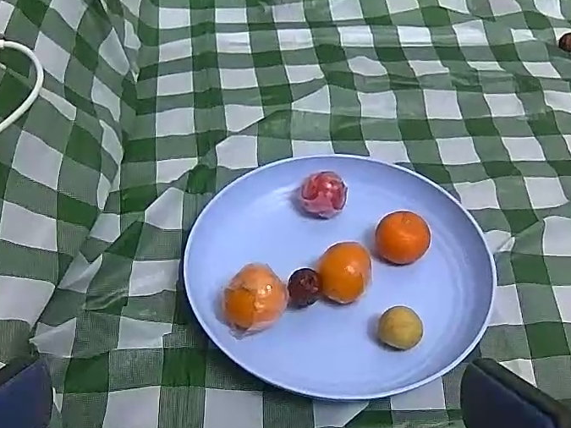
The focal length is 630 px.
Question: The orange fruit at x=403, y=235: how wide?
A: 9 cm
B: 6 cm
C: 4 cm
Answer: C: 4 cm

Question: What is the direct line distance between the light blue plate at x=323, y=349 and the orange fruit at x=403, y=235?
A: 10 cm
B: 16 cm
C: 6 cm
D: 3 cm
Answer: A: 10 cm

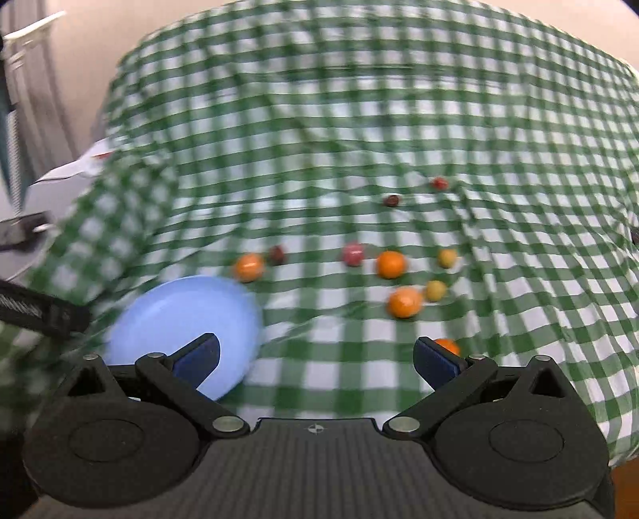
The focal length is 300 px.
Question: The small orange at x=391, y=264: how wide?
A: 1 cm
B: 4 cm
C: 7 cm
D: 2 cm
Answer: B: 4 cm

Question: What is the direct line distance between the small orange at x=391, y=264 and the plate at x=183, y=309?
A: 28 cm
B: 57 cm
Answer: A: 28 cm

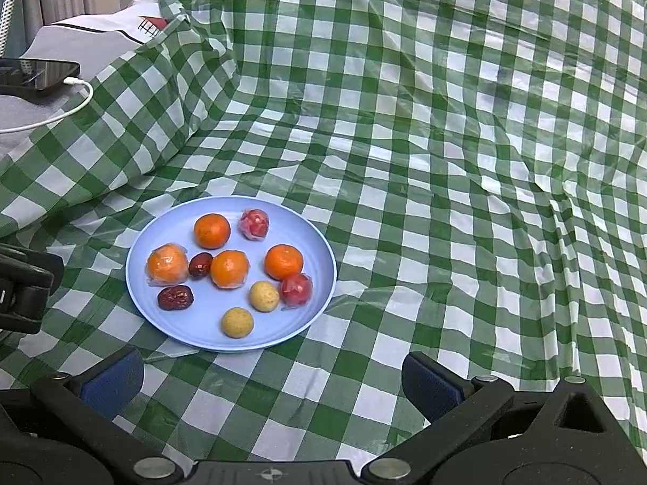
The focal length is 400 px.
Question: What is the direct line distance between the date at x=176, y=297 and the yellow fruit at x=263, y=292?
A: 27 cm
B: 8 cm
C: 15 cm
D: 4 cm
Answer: B: 8 cm

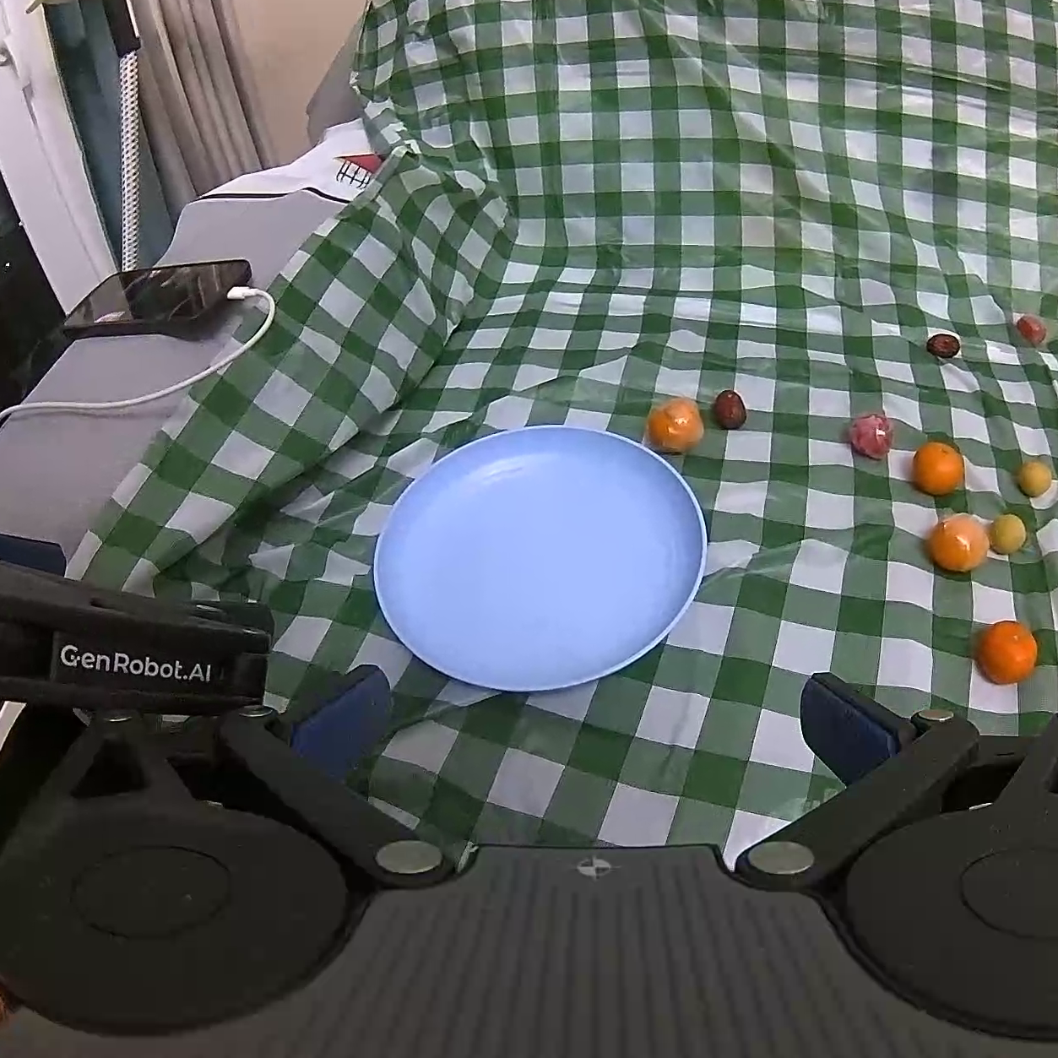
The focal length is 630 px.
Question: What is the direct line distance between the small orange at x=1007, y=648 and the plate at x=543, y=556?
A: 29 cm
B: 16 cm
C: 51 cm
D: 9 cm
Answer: A: 29 cm

